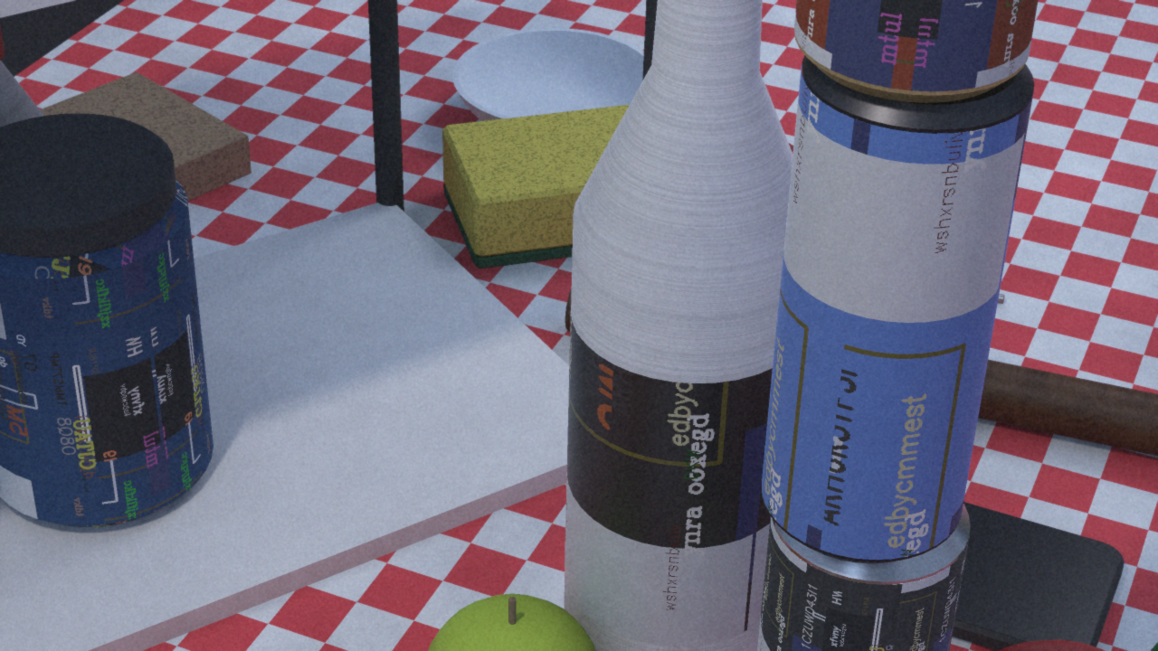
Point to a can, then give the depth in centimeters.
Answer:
(887, 312), 46.8 centimeters

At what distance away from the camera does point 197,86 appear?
1073 millimetres

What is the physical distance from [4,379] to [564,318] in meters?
0.27

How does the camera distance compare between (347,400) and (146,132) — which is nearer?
(146,132)

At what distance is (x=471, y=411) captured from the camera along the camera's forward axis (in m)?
0.83

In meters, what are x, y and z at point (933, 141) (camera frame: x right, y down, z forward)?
(0.078, -0.040, 0.441)

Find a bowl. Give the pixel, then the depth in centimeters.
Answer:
(547,73), 107.4 centimeters

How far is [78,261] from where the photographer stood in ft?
2.28

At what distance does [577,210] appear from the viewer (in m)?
0.62

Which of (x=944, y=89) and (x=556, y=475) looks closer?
(x=944, y=89)

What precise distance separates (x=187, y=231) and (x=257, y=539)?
4.75 inches

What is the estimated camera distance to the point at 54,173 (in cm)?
71.1

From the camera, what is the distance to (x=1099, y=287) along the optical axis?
3.059 feet

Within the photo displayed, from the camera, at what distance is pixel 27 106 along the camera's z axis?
0.77 metres

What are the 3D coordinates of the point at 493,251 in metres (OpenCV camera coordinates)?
(-0.040, -0.034, 0.929)

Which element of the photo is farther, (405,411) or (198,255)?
(198,255)

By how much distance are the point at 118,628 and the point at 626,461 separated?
0.684 ft

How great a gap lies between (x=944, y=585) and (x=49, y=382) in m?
0.35

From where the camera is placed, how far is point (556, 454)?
2.645ft
